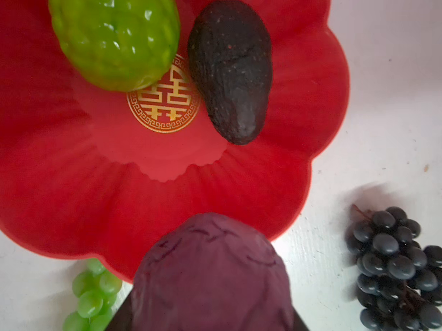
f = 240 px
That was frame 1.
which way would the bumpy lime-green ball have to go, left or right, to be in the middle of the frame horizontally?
right
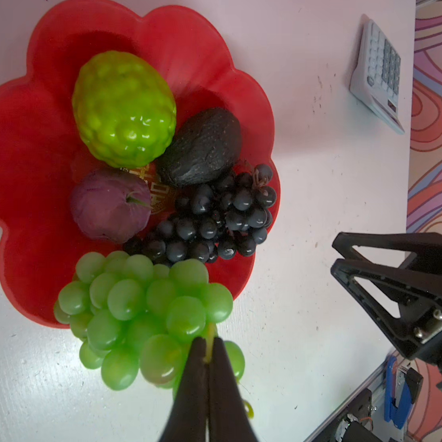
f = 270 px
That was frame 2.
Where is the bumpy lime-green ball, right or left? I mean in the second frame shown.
left
